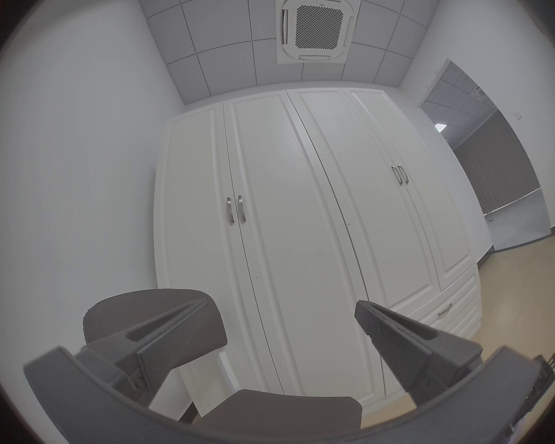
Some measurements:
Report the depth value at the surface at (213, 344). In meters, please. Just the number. 0.383
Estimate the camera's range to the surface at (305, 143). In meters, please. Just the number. 0.715
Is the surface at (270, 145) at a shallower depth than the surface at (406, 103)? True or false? true
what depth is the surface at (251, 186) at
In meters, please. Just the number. 0.653
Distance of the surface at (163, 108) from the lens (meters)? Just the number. 1.137
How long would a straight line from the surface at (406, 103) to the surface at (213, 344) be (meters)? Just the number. 3.331
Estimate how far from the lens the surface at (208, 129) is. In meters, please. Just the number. 0.758
